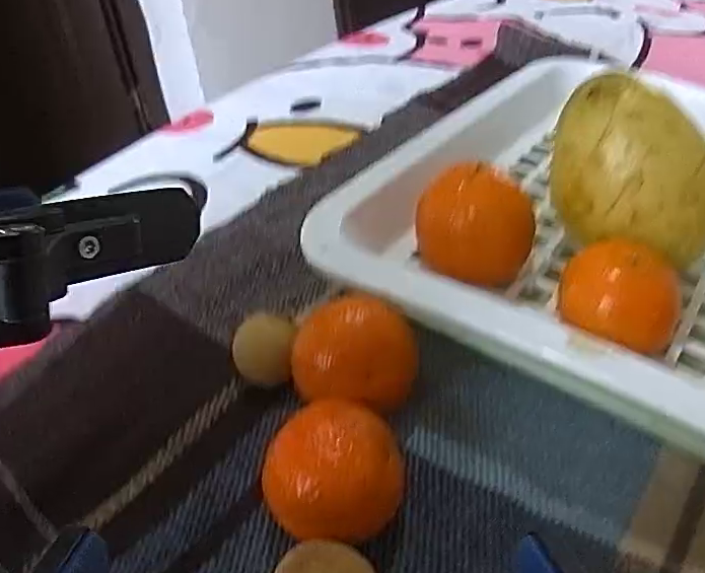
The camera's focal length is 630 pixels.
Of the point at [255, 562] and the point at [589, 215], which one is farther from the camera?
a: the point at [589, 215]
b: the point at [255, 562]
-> a
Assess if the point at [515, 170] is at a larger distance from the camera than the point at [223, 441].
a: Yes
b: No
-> a
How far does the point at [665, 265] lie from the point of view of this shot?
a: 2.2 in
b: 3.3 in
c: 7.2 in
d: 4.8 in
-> c
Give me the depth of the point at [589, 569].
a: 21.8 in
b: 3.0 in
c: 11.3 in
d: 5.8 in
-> d
